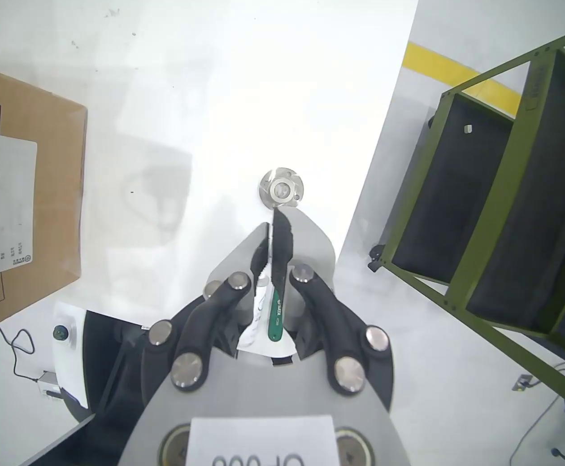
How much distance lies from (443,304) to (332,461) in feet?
2.107

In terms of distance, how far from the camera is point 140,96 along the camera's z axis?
243 mm

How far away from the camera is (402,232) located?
31.03 inches

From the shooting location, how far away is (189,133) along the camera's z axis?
10.04 inches

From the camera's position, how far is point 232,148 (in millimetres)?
261

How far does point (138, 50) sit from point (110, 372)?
0.894 metres

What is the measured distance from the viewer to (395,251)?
798 millimetres

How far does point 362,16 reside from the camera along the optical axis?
0.231m

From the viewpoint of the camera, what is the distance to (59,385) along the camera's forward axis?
0.627 meters

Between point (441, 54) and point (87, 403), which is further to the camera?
point (441, 54)

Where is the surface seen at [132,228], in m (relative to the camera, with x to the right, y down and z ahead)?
(-0.202, -0.006, 0.277)

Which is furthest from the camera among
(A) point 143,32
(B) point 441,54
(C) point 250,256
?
(B) point 441,54

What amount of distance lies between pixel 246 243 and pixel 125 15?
337mm

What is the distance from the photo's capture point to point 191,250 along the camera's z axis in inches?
11.36

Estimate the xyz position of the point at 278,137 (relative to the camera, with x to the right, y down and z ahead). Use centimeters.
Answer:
(-0.7, -11.7, 26.0)

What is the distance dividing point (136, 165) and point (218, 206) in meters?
0.116

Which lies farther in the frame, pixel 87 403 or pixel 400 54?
pixel 87 403

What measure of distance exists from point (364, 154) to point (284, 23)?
0.596 feet

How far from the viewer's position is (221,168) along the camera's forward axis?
0.873 feet

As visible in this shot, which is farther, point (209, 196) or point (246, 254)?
point (209, 196)

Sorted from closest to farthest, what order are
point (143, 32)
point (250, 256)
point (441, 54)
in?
point (250, 256)
point (143, 32)
point (441, 54)

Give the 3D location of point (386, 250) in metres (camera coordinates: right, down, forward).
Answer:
(0.390, 0.069, 0.820)

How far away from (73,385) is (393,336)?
126.1 centimetres
